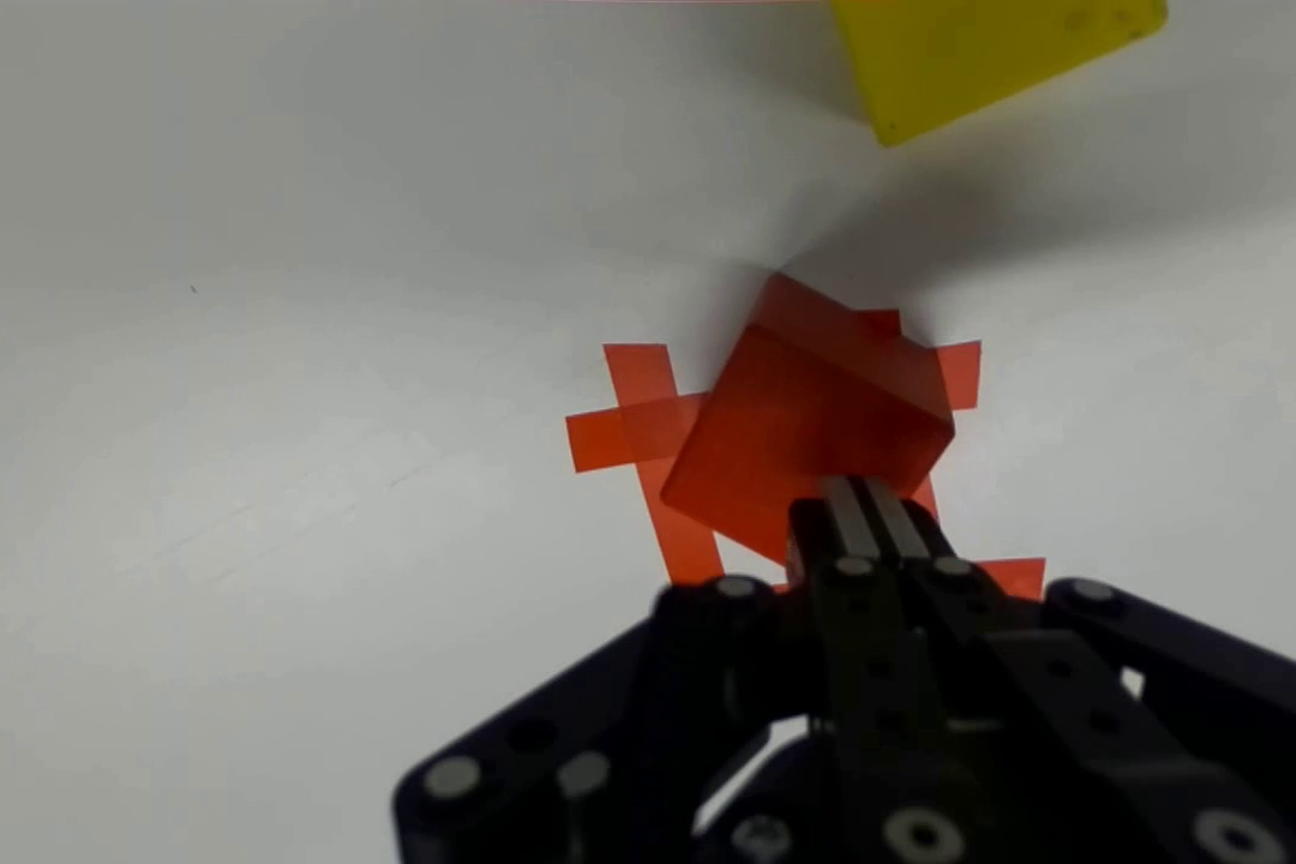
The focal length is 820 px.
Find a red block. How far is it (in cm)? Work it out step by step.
Pixel: (827, 406)
Opposite edges: (717, 384), (915, 488)
Span in the image = sqrt((915 - 717)^2 + (488 - 384)^2) = 224 px
Actual span ≈ 4.9 cm
Depth = focal length * actual span / span in the image = 820 * 4.9 / 224 = 17.9 cm
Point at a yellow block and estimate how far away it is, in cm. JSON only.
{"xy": [949, 55], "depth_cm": 14.5}
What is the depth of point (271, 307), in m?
0.253
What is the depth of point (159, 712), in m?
0.343
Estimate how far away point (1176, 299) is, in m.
0.199
